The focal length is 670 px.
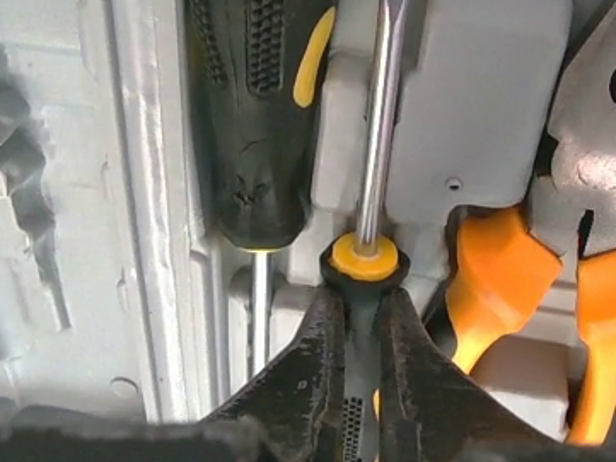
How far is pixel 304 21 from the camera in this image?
11.2 centimetres

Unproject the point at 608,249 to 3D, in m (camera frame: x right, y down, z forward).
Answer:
(0.060, 0.004, 0.128)

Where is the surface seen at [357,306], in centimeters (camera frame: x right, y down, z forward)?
(1.0, 1.5, 13.7)

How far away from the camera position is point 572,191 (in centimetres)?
12.3

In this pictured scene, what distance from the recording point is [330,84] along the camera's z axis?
12.1cm

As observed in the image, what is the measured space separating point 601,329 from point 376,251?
0.049 meters

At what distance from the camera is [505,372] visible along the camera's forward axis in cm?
15.3

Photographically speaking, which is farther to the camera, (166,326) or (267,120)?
(166,326)

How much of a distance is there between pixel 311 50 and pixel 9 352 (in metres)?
0.130

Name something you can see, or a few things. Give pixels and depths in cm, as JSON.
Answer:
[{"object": "orange-handled pliers", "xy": [608, 155], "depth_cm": 11.7}, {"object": "flat-blade screwdriver", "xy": [381, 89], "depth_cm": 11.4}]

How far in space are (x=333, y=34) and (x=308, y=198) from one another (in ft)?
0.108

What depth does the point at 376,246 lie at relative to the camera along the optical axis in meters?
0.134

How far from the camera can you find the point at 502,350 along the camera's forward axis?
0.507 feet

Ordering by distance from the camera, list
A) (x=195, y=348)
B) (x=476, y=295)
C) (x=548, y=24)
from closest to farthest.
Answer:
(x=548, y=24) < (x=476, y=295) < (x=195, y=348)

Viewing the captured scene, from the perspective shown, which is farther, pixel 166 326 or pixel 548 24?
pixel 166 326

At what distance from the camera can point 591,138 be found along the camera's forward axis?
11.6 centimetres

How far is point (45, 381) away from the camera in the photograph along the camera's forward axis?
204 mm

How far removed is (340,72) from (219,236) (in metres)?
0.045
